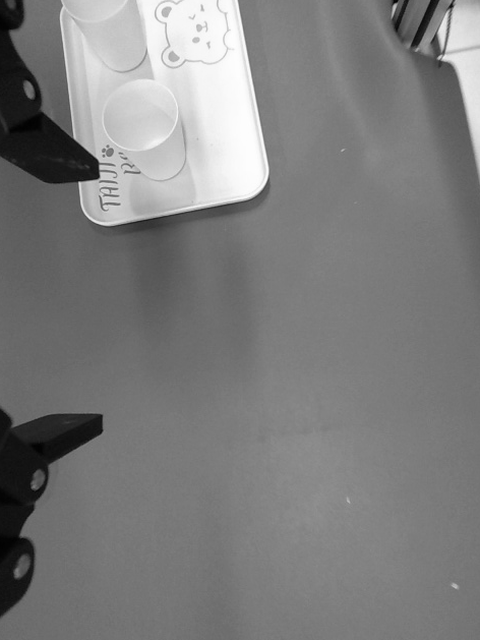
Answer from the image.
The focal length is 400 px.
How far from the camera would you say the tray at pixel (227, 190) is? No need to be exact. 45 centimetres
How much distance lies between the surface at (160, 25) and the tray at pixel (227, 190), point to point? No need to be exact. 24 centimetres
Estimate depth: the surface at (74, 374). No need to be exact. 44 centimetres
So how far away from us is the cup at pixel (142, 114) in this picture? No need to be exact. 42 centimetres
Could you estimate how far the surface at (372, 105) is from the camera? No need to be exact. 45 centimetres
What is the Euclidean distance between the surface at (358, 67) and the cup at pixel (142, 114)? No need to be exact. 26 centimetres
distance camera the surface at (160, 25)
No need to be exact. 49 centimetres
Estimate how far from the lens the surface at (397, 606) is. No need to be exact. 38 centimetres
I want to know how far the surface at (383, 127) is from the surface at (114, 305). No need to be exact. 36 centimetres
